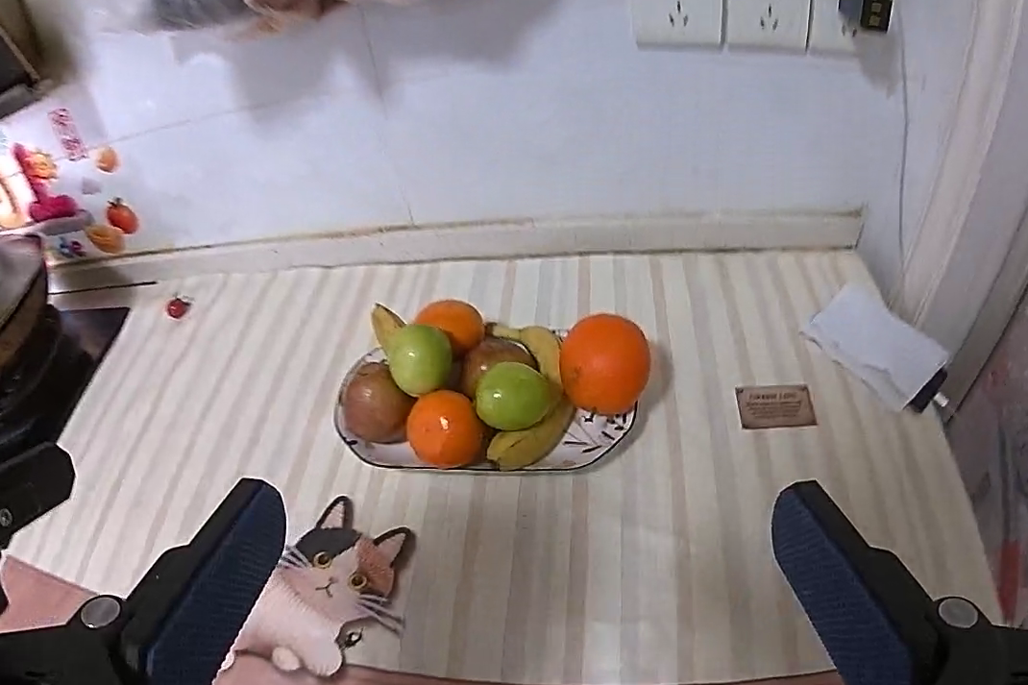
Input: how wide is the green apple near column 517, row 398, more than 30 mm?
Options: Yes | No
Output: Yes
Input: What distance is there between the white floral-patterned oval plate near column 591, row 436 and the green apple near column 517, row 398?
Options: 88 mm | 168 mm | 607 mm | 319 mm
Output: 88 mm
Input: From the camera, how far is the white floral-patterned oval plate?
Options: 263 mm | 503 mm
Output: 503 mm
